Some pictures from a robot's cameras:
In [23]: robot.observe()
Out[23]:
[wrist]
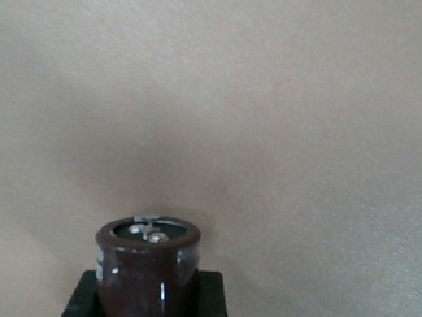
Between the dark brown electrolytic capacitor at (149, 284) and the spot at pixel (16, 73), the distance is 9.4 cm.
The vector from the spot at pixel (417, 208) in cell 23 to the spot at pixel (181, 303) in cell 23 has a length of 9.6 cm.
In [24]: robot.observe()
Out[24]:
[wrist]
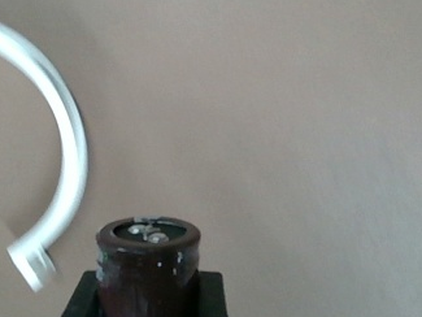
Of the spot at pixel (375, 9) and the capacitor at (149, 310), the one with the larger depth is the spot at pixel (375, 9).
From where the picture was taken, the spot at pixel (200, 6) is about 29.1 cm away.
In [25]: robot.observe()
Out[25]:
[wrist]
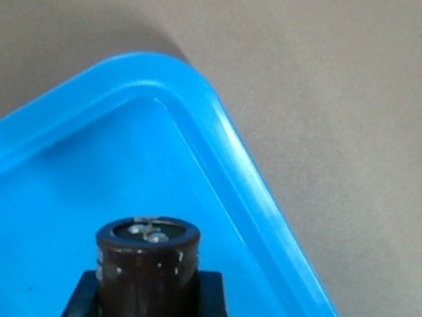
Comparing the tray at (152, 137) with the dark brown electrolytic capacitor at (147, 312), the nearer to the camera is the dark brown electrolytic capacitor.
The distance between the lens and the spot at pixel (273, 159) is 25.7 cm.
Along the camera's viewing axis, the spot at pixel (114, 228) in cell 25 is 14.8 cm out.
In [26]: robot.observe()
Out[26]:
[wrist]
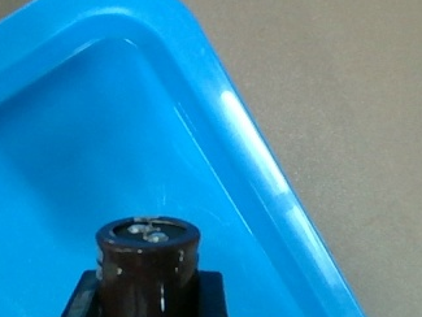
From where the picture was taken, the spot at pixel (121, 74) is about 20.3 cm away.
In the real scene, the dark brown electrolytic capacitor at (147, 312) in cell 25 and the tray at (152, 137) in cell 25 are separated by 12.3 cm, point to point.
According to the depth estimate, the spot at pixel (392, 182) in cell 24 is 32.3 cm from the camera.
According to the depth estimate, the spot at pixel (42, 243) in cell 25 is 25.5 cm from the camera.
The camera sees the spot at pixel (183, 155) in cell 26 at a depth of 21.8 cm.
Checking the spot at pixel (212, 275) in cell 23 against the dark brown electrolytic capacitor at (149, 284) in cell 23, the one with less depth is the dark brown electrolytic capacitor at (149, 284) in cell 23.
